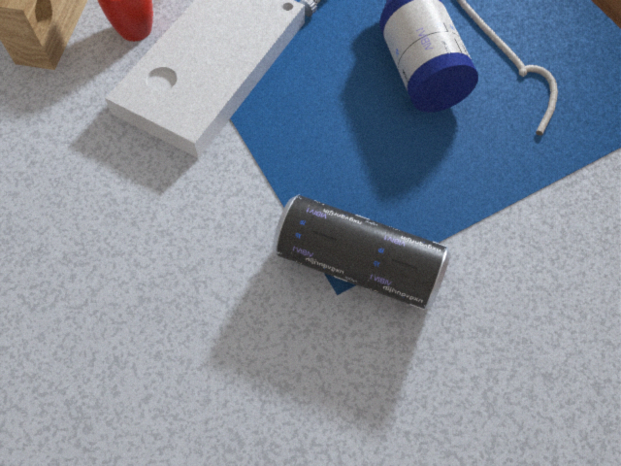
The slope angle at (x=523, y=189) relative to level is 0 degrees.
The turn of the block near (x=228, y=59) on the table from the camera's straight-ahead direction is 29 degrees.
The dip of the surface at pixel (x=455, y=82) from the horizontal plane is 90 degrees.
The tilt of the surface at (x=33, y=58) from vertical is 0 degrees.
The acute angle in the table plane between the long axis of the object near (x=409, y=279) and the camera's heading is 69 degrees.
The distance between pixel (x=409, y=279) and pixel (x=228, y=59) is 281 mm.
